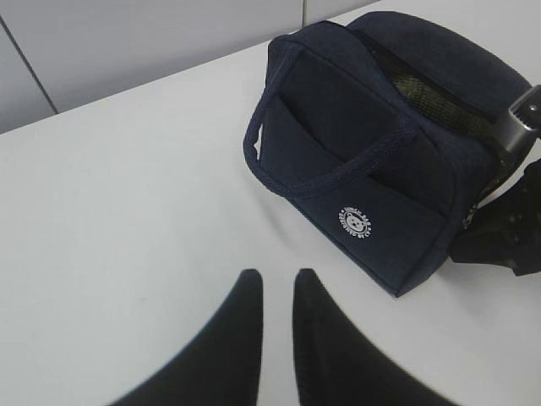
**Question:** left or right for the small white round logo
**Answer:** Right.

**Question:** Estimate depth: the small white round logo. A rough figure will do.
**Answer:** 38 cm.

